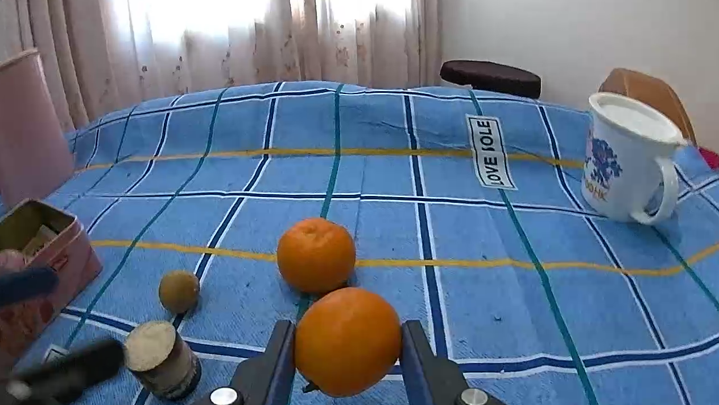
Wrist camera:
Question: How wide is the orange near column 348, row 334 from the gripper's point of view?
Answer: ~3.4 cm.

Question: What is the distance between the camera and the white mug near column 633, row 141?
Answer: ~20.3 cm.

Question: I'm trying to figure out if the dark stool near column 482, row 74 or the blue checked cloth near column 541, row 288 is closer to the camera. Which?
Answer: The blue checked cloth.

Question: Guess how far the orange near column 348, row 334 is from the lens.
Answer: ~10.7 cm.

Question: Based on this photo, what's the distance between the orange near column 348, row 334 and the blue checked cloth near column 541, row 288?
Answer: ~15.0 cm.

